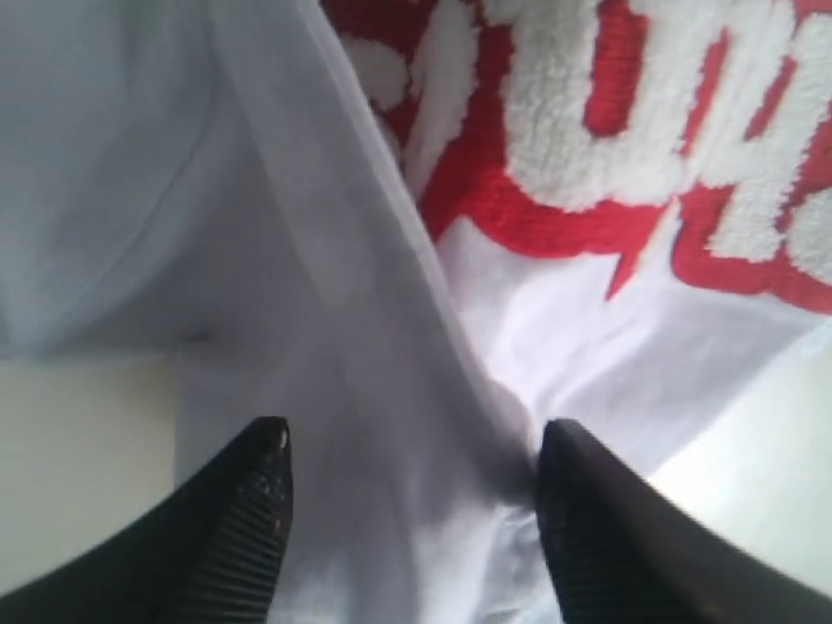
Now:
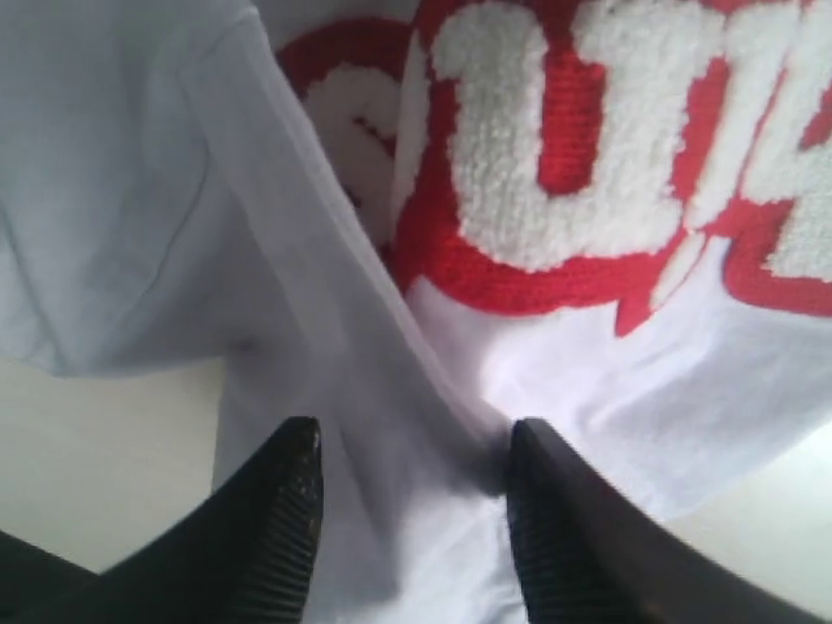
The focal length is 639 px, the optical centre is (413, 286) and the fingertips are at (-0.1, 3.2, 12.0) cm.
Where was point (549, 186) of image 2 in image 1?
[593, 128]
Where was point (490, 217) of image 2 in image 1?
[538, 156]
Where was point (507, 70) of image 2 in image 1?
[565, 14]
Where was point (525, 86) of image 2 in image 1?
[583, 29]
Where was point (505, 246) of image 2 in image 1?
[548, 185]
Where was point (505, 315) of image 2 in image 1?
[536, 257]
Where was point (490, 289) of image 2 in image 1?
[527, 230]
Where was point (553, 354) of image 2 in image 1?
[551, 314]
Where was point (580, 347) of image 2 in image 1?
[574, 308]
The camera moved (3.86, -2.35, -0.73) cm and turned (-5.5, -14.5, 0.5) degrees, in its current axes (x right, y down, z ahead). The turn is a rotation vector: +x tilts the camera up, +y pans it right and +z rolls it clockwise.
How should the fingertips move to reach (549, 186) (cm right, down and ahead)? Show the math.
Same point in image 1: (593, 128)
Lens distortion: small
With the camera's turn undone = (593, 128) rotated by (5.5, 14.5, -0.5) degrees = (793, 35)
Shift in x = 793 - 549 = 244 px
Pixels from centre = 793 - 413 = 380 px
Depth = (focal length · move right - pixels from centre · move ahead) / shift = (639 · 3.86 - 380 · (-0.73)) / 244 = (2466.54 - (-277.4)) / 244 = 2743.94 / 244 = 11.2 cm
Right of the camera = (x - centre x) · depth / focal length = (549 - 413) · 11.2 / 639 = 2.4 cm
Down from the camera = (y - centre y) · depth / focal length = (186 - 286) · 11.2 / 639 = -1.8 cm
Offset = (right, down, depth) - fingertips = (2.4, -1.8, 11.2) - (-0.1, 3.2, 12.0) = (2.5, -5.0, -0.8) cm
Would closing now pinch that exact spot? no
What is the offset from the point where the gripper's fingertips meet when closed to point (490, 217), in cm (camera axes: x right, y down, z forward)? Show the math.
Same point in image 1: (538, 156)
Lens distortion: small
With the camera's turn undone = (538, 156) rotated by (5.5, 14.5, -0.5) degrees = (723, 74)
Shift in x = 723 - 490 = 233 px
Pixels from centre = 723 - 413 = 310 px
Depth = (focal length · move right - pixels from centre · move ahead) / shift = (639 · 3.86 - 310 · (-0.73)) / 233 = (2466.54 - (-226.3)) / 233 = 2692.84 / 233 = 11.6 cm
Right of the camera = (x - centre x) · depth / focal length = (490 - 413) · 11.6 / 639 = 1.4 cm
Down from the camera = (y - centre y) · depth / focal length = (217 - 286) · 11.6 / 639 = -1.3 cm
Offset = (right, down, depth) - fingertips = (1.4, -1.3, 11.6) - (-0.1, 3.2, 12.0) = (1.5, -4.5, -0.4) cm
Would closing now pinch that exact spot? no
